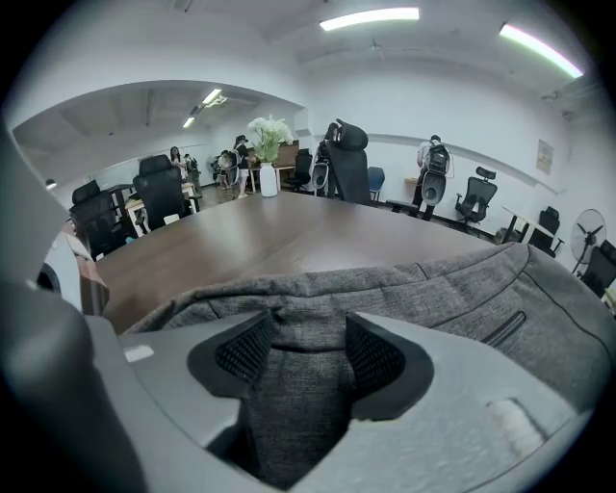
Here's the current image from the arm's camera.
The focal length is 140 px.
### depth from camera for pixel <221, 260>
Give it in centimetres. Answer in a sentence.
The distance from the camera to pixel <221, 260> is 20.6 centimeters.

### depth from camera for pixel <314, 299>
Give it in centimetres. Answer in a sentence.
The distance from the camera to pixel <314, 299> is 10.9 centimeters.

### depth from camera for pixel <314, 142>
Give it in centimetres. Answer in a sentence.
The distance from the camera to pixel <314, 142> is 307.8 centimeters.

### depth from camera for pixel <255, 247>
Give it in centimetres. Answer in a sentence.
The distance from the camera to pixel <255, 247> is 23.7 centimeters.

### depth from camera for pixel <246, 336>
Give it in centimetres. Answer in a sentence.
The distance from the camera to pixel <246, 336> is 6.8 centimeters.

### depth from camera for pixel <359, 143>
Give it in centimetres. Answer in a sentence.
The distance from the camera to pixel <359, 143> is 81.7 centimeters.

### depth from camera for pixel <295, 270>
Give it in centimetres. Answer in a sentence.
Pixel <295, 270> sits 19.2 centimeters from the camera.

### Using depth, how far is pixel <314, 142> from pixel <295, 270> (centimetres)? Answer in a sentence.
Pixel <314, 142> and pixel <295, 270> are 374.2 centimeters apart.

